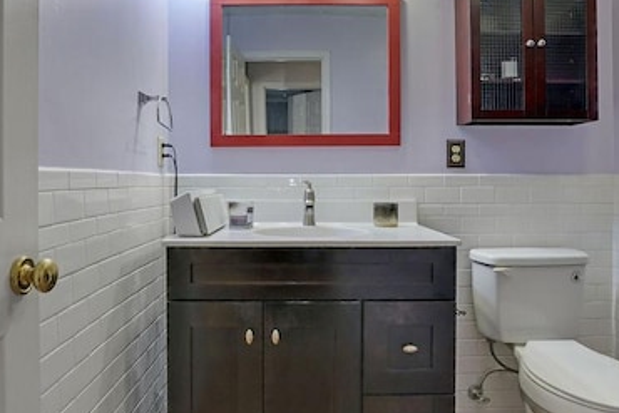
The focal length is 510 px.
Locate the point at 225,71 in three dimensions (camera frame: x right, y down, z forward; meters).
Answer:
(-0.36, -0.58, 2.12)

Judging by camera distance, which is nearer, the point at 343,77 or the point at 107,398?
the point at 107,398

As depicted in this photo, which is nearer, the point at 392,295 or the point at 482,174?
the point at 392,295

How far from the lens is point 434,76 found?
7.07ft

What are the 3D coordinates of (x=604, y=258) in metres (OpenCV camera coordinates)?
(1.27, 0.22, 2.21)

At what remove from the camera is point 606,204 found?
220cm

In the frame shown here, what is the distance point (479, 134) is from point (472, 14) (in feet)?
1.65

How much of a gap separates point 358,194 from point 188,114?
801 mm

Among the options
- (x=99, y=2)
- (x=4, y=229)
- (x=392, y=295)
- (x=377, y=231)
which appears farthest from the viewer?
(x=377, y=231)

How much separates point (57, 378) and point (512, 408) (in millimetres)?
1858

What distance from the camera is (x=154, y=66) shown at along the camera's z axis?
188cm

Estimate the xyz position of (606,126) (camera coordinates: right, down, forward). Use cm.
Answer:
(129, -35, 219)

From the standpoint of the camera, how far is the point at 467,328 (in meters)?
2.20

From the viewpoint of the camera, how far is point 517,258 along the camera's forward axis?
192 centimetres

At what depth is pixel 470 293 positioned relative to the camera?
217 centimetres

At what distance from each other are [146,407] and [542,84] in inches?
76.0

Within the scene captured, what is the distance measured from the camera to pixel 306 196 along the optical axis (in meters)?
2.06

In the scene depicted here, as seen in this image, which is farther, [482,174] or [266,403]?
[482,174]

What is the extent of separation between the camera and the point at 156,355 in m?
1.95

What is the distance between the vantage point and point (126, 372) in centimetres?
161

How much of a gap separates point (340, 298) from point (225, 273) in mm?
370

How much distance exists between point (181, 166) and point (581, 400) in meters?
1.64

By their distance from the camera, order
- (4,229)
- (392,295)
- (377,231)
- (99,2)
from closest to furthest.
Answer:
(4,229) < (99,2) < (392,295) < (377,231)
